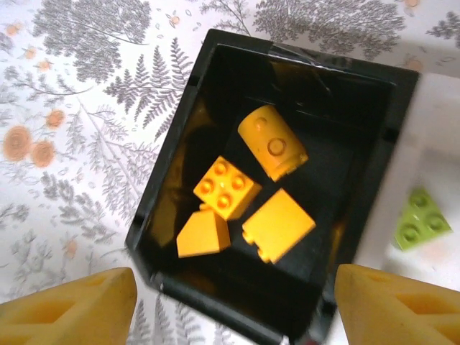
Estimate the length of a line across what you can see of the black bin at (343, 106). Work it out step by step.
Real span ≈ 17.6 cm
Edge pixels: (214, 319), (312, 51)
Span in pixels = √((312 − 214)² + (319 − 51)²) = 285 px
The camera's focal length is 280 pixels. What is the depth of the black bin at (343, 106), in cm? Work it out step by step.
Distance = focal length × real span ÷ span in pixels = 280 × 17.6 ÷ 285 = 17.3 cm
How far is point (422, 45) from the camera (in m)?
0.210
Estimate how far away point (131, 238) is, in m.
0.165
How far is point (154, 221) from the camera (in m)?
0.170
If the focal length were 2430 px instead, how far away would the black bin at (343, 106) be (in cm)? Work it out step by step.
Distance = focal length × real span ÷ span in pixels = 2430 × 17.6 ÷ 285 = 150.1 cm
